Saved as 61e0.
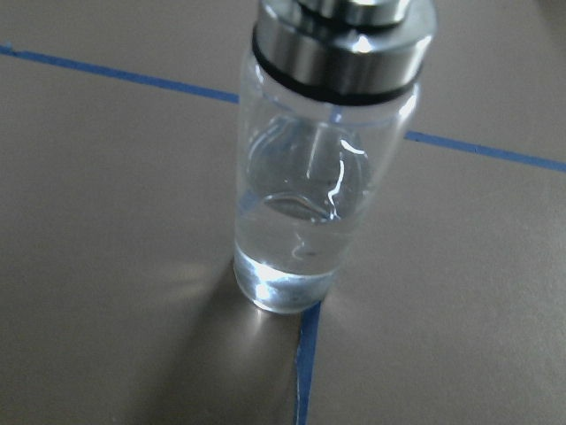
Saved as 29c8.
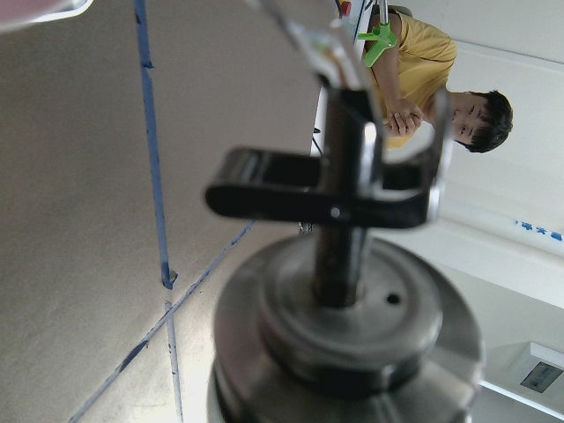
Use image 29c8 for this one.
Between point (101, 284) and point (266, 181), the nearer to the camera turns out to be point (266, 181).
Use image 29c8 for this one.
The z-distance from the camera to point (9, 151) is 20.9 centimetres.
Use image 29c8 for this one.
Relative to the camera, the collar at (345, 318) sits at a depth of 13.1 centimetres.
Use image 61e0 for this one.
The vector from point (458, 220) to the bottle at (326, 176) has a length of 17.2 centimetres.
